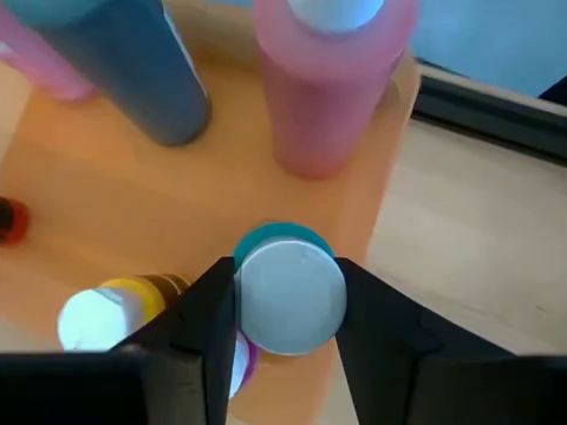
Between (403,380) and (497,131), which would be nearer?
(403,380)

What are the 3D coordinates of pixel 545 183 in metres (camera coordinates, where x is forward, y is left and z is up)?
(0.243, -0.156, 0.017)

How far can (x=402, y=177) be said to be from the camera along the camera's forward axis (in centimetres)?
24.5

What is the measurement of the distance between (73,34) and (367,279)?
0.122 metres

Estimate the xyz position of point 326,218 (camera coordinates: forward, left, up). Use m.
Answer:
(0.242, -0.026, -0.004)

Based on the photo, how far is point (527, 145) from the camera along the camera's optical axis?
0.239m

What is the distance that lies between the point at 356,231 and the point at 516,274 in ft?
0.312

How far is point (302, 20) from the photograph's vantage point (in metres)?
0.105

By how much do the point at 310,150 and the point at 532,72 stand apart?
121.6cm

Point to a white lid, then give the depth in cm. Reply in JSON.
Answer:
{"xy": [288, 295], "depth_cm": 9.1}

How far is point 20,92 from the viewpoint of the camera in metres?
0.258

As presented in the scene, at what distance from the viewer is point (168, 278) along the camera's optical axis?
0.208 metres

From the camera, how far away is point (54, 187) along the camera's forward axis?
0.814 ft

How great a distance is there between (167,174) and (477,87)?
0.646 ft

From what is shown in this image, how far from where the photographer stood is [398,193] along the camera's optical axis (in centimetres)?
24.4

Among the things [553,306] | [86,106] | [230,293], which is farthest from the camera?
[86,106]

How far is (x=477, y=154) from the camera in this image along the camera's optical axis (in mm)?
246

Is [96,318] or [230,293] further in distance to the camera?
[96,318]
